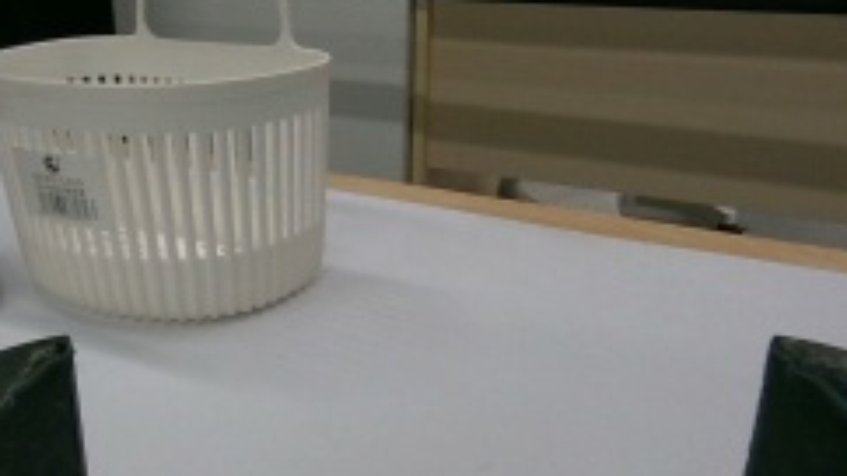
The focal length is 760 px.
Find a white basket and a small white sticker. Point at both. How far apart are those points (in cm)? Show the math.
White basket: at (159, 134), depth ~ 28.3 cm
Small white sticker: at (64, 190), depth ~ 30.2 cm
Difference across the image ~ 4.6 cm
Depth difference = 30.2 - 28.3 = 1.9 cm
Straight-line distance = sqrt(difference across the image**2 + depth difference**2) = sqrt(4.6**2 + 1.9**2) = 5.0 cm
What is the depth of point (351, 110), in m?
1.57
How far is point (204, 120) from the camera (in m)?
0.28
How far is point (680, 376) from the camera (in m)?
0.28
